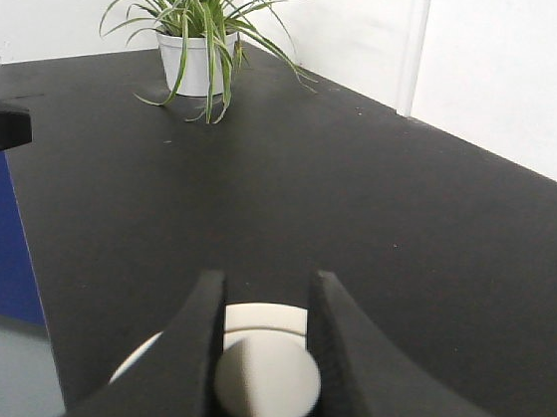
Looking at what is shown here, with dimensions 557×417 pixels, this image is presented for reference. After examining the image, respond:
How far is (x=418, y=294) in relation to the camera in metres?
0.549

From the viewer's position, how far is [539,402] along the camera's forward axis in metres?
0.437

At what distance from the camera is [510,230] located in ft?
2.181

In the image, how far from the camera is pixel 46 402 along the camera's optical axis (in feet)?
4.324

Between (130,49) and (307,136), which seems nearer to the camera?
(307,136)

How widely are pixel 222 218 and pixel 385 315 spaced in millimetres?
255

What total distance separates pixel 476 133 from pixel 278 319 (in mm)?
852

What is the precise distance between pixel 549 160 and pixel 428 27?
330 mm

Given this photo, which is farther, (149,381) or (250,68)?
(250,68)

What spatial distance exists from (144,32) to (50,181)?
806mm

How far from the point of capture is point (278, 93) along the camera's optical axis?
1117 mm

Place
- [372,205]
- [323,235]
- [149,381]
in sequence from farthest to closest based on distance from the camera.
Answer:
[372,205]
[323,235]
[149,381]

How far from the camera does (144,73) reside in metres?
1.210

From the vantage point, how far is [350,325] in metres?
0.095

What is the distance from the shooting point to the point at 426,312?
0.526m

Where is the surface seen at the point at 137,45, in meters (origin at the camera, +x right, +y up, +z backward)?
(-0.408, 0.472, -1.401)

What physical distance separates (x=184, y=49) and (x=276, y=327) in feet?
2.986

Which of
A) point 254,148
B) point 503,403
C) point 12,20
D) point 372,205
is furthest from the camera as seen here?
point 12,20

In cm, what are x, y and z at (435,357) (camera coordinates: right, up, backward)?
(14.6, -13.9, -47.3)

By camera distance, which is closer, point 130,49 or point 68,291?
point 68,291

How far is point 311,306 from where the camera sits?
11.8 centimetres

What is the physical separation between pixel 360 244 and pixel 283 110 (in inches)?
18.71

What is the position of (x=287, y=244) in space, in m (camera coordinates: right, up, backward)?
(0.011, -0.045, -0.619)
